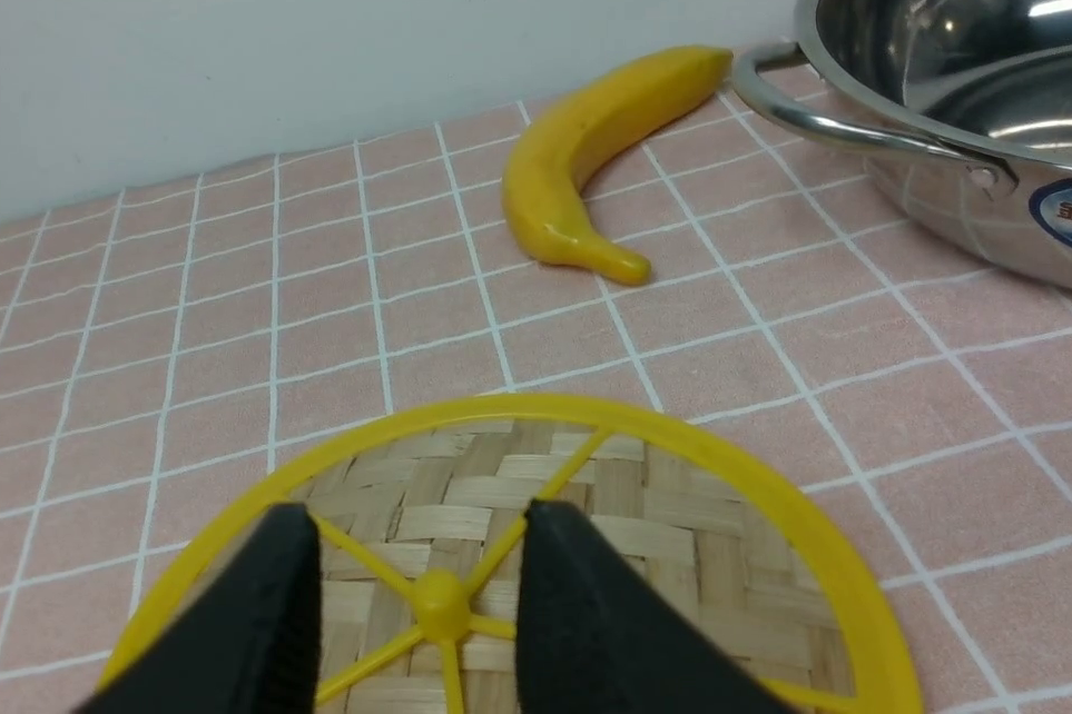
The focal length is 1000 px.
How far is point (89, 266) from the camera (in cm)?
49.3
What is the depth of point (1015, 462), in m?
0.286
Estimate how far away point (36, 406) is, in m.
0.409
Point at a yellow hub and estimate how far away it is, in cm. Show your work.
Position in the image: (440, 593)
Edges: (436, 568), (445, 641)
Size in pixels = sqrt((445 - 436)**2 + (641 - 568)**2) = 74 px
Real size ~ 1.9 cm
Depth = focal length * real size / size in pixels = 1000 * 1.9 / 74 = 25.7 cm
